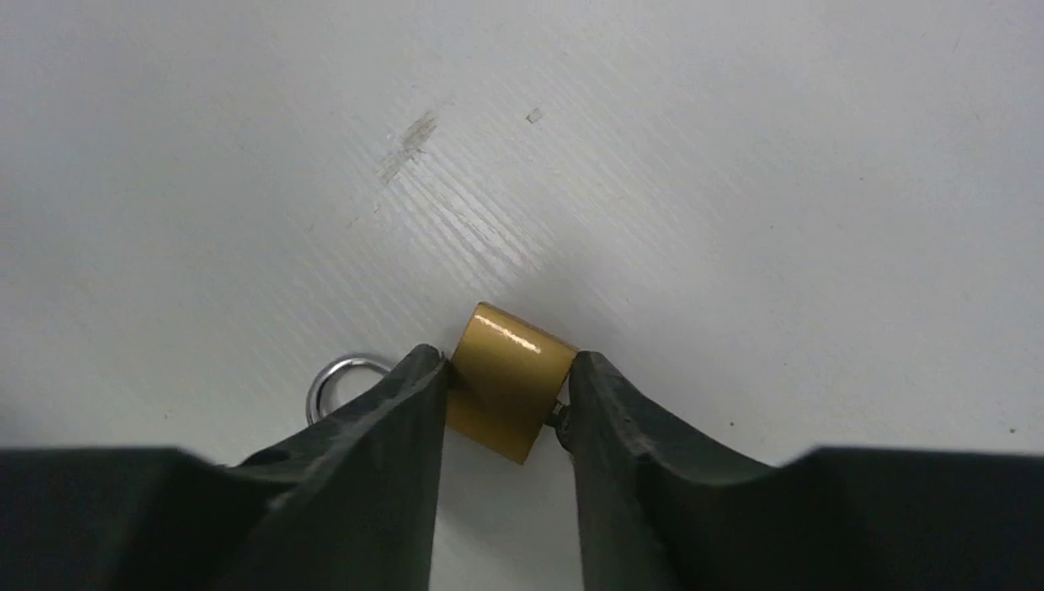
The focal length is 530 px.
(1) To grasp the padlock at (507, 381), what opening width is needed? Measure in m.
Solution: 0.030 m.
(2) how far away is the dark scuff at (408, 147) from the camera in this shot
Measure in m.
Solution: 0.160 m.
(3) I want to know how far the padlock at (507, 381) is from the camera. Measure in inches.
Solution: 5.5 in.
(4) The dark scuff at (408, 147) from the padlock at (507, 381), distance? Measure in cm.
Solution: 7.7 cm.
